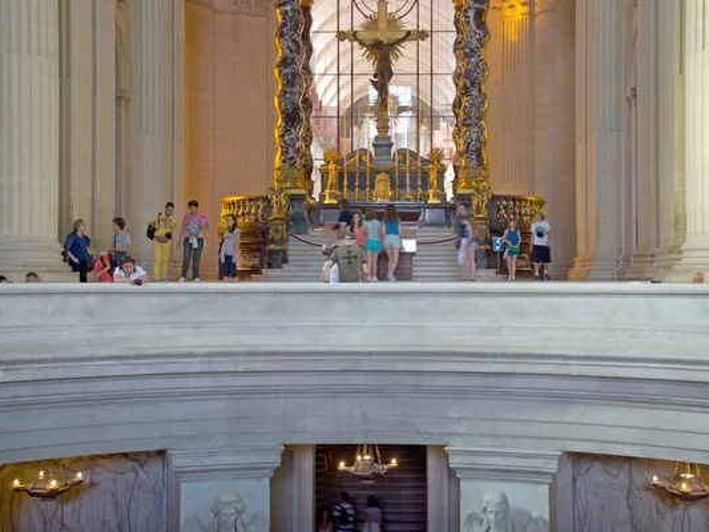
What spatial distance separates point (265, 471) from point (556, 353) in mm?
2917

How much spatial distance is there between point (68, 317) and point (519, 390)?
4.04 metres

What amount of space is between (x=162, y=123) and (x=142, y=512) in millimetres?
11700

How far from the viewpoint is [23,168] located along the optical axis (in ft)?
44.8

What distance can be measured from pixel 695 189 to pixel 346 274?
4933 millimetres

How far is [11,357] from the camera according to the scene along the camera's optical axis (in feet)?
28.4

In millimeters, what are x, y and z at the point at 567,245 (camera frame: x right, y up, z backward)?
(5056, 490, -25121)

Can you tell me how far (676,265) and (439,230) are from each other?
687cm

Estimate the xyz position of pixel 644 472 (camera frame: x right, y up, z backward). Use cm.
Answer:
(275, -196, -1003)

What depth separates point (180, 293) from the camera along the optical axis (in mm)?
9810

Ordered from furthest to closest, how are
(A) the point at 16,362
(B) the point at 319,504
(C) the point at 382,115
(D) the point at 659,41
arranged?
(C) the point at 382,115 > (D) the point at 659,41 > (B) the point at 319,504 > (A) the point at 16,362

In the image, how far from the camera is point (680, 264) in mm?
13673

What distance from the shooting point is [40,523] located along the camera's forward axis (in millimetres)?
10099

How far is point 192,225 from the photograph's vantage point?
14.9m

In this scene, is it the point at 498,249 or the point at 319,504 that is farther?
the point at 498,249

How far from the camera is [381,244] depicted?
15792 mm

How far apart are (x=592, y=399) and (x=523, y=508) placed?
1.25m

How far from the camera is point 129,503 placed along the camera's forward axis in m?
10.2

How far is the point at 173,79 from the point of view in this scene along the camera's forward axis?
71.9ft

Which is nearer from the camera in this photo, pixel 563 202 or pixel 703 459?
pixel 703 459

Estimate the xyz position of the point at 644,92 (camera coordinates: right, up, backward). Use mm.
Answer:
(4518, 2705, -16457)

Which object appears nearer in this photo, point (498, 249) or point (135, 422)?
point (135, 422)

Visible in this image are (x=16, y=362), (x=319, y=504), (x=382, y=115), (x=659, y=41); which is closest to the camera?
(x=16, y=362)
